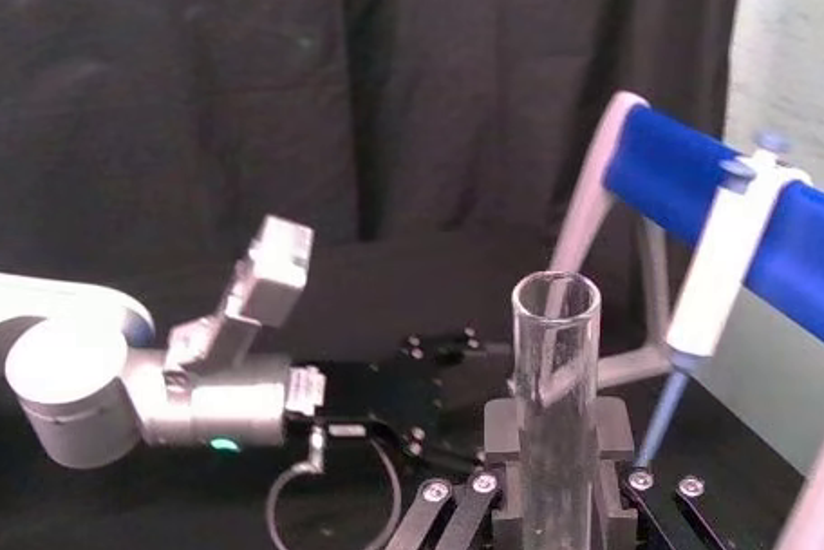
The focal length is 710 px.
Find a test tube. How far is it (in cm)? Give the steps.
Position in the image: (557, 303)
Edge pixels: (519, 418), (593, 418)
Size in the image = 593 - 519 = 74 px
True size ≈ 1.5 cm
Distance = focal length · true size / size in the image = 710 · 1.5 / 74 = 14.4 cm
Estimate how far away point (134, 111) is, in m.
0.729
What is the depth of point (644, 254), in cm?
63.4
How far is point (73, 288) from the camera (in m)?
0.446
